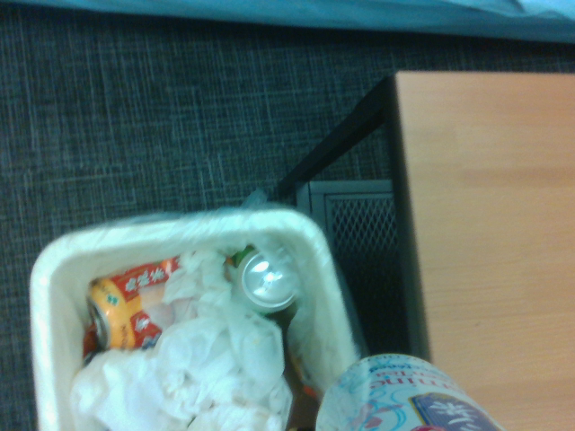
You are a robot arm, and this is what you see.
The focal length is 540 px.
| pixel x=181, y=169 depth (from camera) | 68 centimeters |
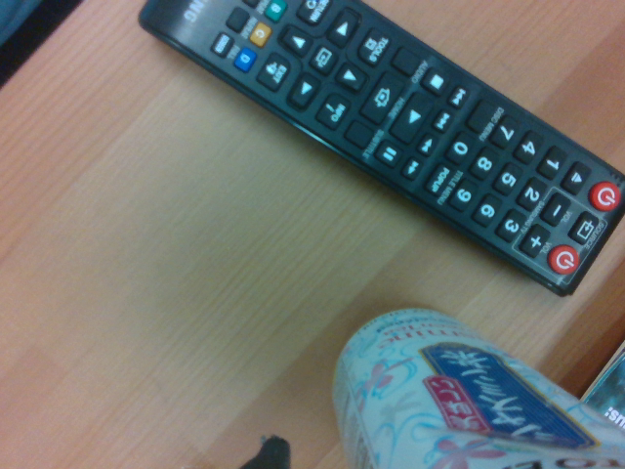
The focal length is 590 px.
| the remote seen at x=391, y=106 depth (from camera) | 18 centimeters |
